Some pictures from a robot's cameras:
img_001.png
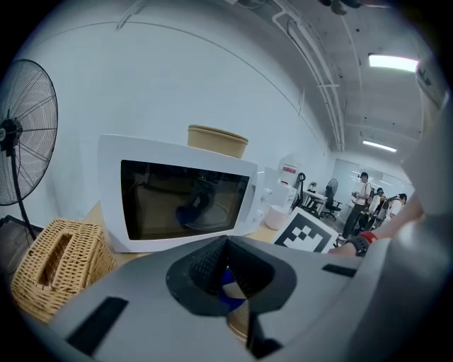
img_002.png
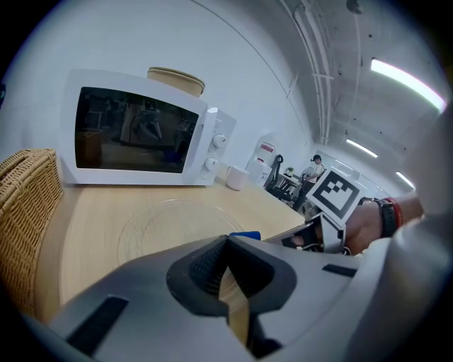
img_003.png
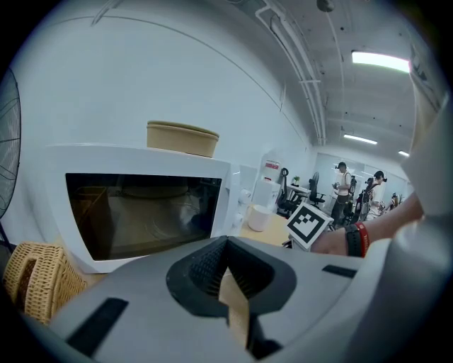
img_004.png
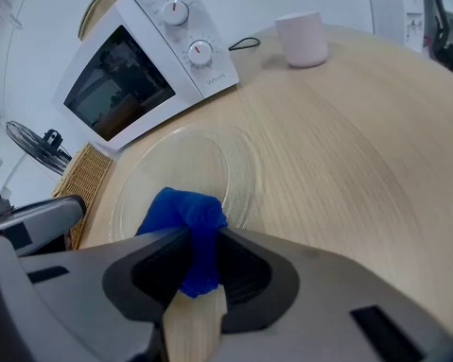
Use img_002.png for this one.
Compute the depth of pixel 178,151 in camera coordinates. 0.26 m
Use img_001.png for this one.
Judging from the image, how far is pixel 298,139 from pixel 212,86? 1.73 m
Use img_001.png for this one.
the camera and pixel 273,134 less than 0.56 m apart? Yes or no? no
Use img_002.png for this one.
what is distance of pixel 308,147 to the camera 3.42 m
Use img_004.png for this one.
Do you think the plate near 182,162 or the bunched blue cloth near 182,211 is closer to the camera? the bunched blue cloth
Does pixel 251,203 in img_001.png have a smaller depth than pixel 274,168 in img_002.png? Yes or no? yes
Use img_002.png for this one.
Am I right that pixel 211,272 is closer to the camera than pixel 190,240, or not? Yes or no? yes
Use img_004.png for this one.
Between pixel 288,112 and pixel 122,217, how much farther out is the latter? 0.03 m
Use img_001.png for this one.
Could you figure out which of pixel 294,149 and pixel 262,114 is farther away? pixel 294,149
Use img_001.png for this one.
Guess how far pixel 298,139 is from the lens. 1.69 m
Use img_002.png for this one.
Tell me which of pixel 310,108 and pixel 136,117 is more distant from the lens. pixel 310,108
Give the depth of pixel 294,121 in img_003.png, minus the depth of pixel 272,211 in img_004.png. 1.97 m
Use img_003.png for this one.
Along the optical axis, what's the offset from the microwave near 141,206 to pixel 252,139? 1.20 m
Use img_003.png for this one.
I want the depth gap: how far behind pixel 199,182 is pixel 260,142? 1.26 m
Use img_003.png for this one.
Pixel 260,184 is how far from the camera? 1.60 m
